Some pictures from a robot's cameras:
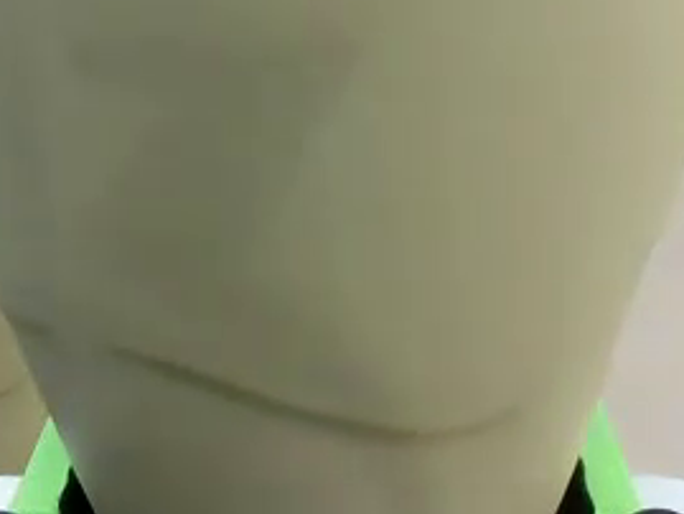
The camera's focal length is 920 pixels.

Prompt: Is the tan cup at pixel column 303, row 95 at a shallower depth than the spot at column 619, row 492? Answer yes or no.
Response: Yes.

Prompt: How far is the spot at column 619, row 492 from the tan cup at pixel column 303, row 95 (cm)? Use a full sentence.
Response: The actual distance between the spot at column 619, row 492 and the tan cup at pixel column 303, row 95 is close to 8.2 cm.

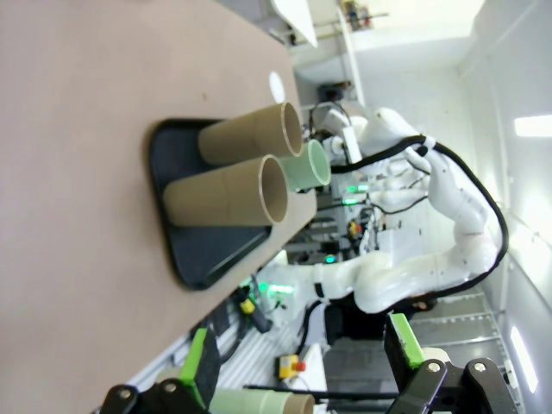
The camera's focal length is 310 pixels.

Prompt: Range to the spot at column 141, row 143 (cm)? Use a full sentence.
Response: The camera sees the spot at column 141, row 143 at a depth of 39.1 cm.

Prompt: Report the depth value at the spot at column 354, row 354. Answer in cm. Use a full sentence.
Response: The camera is separated from the spot at column 354, row 354 by 381.5 cm.

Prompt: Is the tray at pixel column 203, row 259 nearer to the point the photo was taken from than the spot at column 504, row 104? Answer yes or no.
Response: Yes.

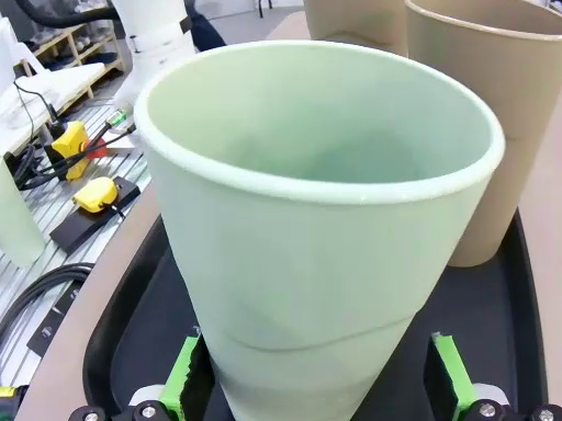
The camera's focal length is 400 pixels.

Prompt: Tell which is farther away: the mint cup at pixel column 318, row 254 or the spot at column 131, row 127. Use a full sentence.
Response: Of the pair the mint cup at pixel column 318, row 254 and the spot at column 131, row 127, the one farther out is the spot at column 131, row 127.

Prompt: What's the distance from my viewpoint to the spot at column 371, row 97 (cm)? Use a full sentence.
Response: The camera depth at the spot at column 371, row 97 is 11.0 cm.

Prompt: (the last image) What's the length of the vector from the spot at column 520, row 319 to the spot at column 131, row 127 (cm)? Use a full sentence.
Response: The 3D distance between the spot at column 520, row 319 and the spot at column 131, row 127 comes to 63.1 cm.

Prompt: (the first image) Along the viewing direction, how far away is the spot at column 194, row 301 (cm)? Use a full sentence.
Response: The spot at column 194, row 301 is at a depth of 7.3 cm.

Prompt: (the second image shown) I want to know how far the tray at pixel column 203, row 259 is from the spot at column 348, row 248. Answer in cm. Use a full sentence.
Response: From the tray at pixel column 203, row 259 to the spot at column 348, row 248 it is 192.1 cm.

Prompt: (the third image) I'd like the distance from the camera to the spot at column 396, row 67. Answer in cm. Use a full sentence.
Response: The spot at column 396, row 67 is at a depth of 10.2 cm.

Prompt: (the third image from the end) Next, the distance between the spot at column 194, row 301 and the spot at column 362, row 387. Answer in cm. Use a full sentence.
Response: The vector from the spot at column 194, row 301 to the spot at column 362, row 387 has a length of 1.7 cm.

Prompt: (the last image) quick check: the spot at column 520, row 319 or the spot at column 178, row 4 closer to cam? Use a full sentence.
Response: Comparing how far the spot at column 520, row 319 and the spot at column 178, row 4 are from the camera, the nearer is the spot at column 520, row 319.

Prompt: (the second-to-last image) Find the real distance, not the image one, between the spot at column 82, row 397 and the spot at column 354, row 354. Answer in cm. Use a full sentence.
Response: The direct distance between the spot at column 82, row 397 and the spot at column 354, row 354 works out to 414.4 cm.

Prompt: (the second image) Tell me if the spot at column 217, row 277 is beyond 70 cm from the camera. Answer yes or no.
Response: No.

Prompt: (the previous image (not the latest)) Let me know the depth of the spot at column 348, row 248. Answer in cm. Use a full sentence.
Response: The range from the camera to the spot at column 348, row 248 is 228.4 cm.

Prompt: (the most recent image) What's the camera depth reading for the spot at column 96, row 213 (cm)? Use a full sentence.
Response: The distance between the lens and the spot at column 96, row 213 is 55.0 cm.

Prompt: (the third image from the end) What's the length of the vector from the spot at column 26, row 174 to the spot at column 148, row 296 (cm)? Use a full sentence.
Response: The straight-line distance between the spot at column 26, row 174 and the spot at column 148, row 296 is 1.4 cm.

